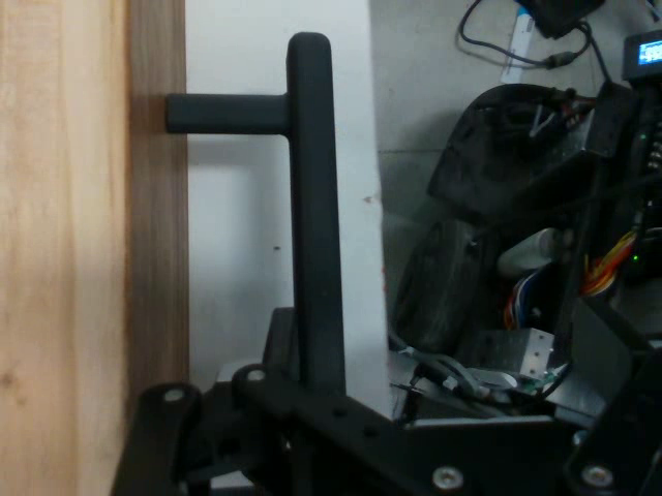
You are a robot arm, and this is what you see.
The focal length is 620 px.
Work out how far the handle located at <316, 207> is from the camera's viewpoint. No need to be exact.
17 cm
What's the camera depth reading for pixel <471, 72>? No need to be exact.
81 cm
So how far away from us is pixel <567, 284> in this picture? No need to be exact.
53 cm
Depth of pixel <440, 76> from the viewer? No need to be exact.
80 cm
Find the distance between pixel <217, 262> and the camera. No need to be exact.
26 cm
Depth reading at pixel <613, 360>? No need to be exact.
16 cm
